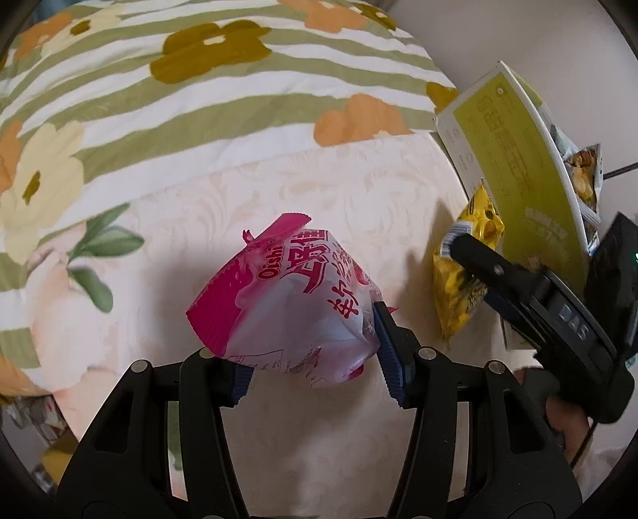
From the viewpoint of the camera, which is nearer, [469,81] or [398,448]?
[398,448]

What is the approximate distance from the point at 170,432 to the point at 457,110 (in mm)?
379

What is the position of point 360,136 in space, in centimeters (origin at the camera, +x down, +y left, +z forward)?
(-22.0, -8.5, 45.5)

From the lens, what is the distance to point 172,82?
1.073 ft

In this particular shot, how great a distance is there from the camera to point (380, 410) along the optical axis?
6.03 inches

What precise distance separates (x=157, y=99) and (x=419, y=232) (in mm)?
472

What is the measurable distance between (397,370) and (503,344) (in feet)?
0.859

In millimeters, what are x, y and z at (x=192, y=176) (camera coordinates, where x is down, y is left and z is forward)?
(-102, 186, 320)

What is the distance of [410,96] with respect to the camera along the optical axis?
0.571 metres

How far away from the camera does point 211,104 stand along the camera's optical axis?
344 millimetres

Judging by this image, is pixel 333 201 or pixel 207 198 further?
pixel 333 201

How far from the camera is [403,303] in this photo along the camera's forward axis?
17.9cm

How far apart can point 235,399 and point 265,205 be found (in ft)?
0.397

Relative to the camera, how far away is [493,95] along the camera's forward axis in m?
0.162

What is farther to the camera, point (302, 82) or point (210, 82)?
point (302, 82)

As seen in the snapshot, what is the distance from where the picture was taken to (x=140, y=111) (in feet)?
0.988

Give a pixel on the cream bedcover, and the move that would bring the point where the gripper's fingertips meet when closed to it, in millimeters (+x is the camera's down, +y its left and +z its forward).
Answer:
(335,188), offset (-79, -14, 53)

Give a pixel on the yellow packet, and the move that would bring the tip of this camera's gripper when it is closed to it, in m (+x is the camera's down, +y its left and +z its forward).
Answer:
[467, 288], offset (-0.005, -0.106, 0.019)

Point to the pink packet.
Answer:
(291,311)

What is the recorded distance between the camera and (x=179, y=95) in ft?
1.078
